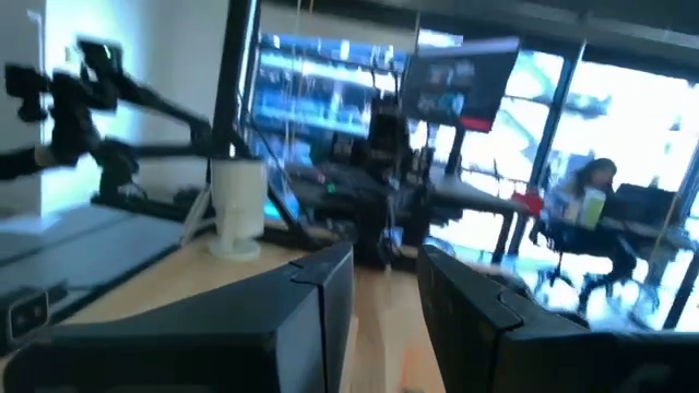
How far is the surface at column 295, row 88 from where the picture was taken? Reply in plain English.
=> The range from the camera to the surface at column 295, row 88 is 3.50 m.
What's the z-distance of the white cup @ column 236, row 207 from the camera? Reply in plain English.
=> From the lens, the white cup @ column 236, row 207 is about 0.65 m away.
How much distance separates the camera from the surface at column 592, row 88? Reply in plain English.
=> The depth of the surface at column 592, row 88 is 3.24 m.
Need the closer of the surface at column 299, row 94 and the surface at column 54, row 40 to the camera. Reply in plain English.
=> Of the surface at column 54, row 40 and the surface at column 299, row 94, the one nearer the lens is the surface at column 54, row 40.
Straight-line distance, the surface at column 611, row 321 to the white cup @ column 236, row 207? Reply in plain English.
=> The real-world distance between the surface at column 611, row 321 and the white cup @ column 236, row 207 is approximately 3.34 m.
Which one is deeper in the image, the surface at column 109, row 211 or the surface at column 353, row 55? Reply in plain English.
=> In this photo, of the surface at column 353, row 55 and the surface at column 109, row 211, the more distant one is the surface at column 353, row 55.
